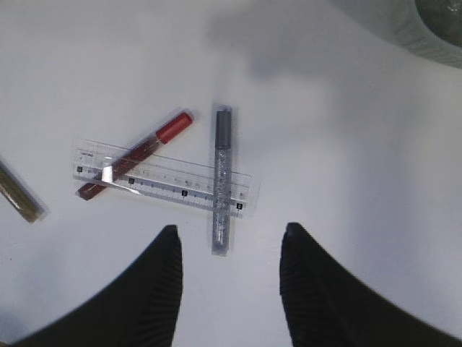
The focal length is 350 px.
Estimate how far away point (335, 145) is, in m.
0.300
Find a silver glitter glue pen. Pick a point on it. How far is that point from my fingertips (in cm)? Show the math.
Where the fingertips would meet: pixel (229, 234), depth ≈ 12.1 cm
Silver glitter glue pen: pixel (224, 155), depth ≈ 30.6 cm
Forward = object depth − fingertip depth = 30.6 − 12.1 = 18.5 cm
Right of the fingertips ≈ -0.6 cm
Down from the fingertips ≈ -2.9 cm
Straight-line distance = √(forward² + right² + down²) = √(18.5² + (-0.6)² + (-2.9)²) = 18.7 cm
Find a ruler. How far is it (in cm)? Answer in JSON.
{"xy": [182, 182], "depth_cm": 31.4}
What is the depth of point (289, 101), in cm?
30.2
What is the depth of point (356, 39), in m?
0.288
